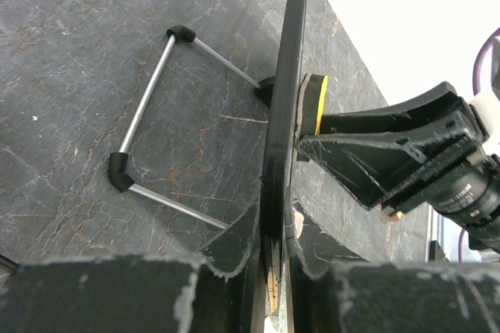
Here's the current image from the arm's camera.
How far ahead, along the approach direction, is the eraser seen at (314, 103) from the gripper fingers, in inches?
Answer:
4.4in
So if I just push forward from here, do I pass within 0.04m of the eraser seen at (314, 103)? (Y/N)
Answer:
N
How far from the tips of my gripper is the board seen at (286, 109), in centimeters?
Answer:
4.8cm
